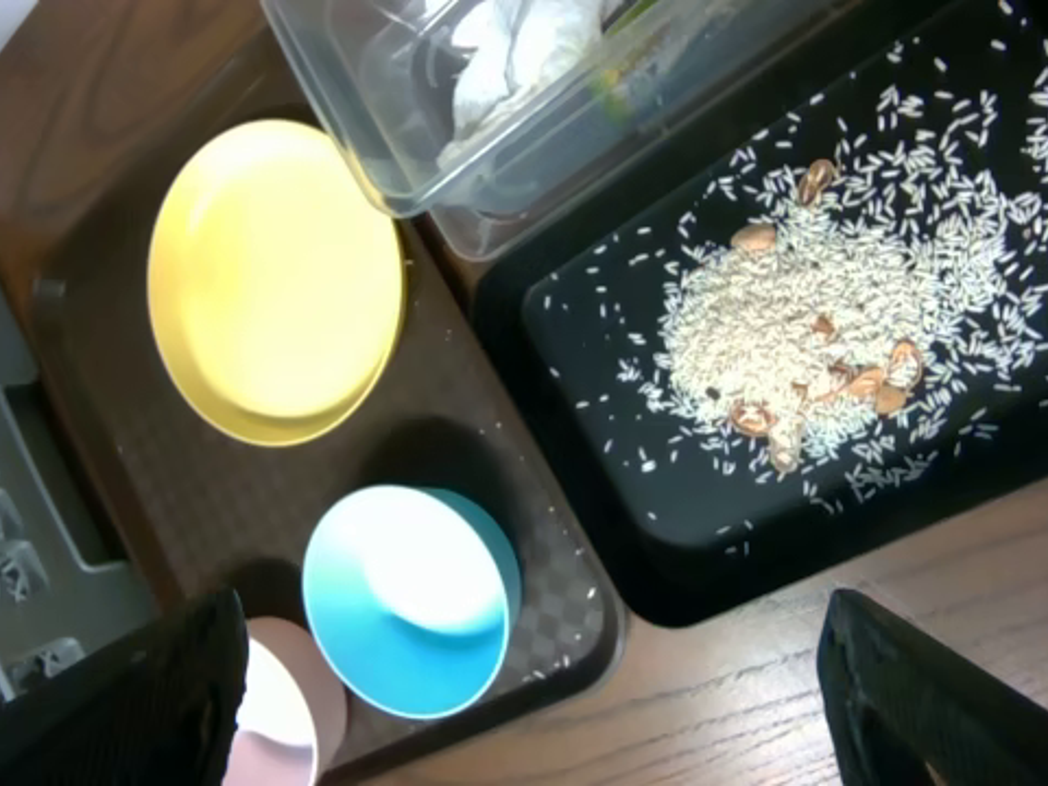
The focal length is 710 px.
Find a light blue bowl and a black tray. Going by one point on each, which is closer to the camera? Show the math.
Light blue bowl: at (411, 575), depth: about 40.4 cm
Black tray: at (688, 570), depth: about 34.7 cm
Compare the depths: 34.7 < 40.4
Closer to the camera: black tray
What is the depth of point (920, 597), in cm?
30.8
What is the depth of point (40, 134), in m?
0.50
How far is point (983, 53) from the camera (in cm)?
28.1
